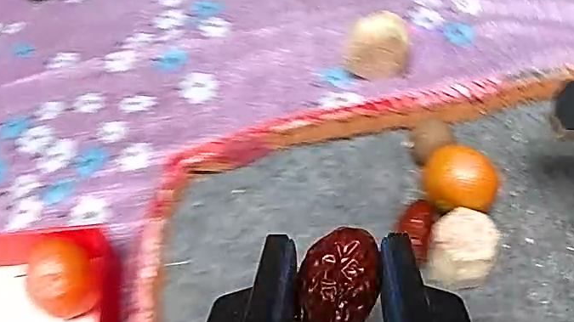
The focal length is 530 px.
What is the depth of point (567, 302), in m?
0.190
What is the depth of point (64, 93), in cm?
33.2
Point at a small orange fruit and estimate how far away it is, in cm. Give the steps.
Pixel: (457, 176)
Opposite edges: (423, 177), (498, 177)
Apparent size = 498 - 423 = 75 px
Actual size ≈ 3.2 cm
Distance = focal length * actual size / apparent size = 530 * 3.2 / 75 = 22.6 cm
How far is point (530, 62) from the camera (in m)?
0.312
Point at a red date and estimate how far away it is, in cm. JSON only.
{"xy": [340, 272], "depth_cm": 11.0}
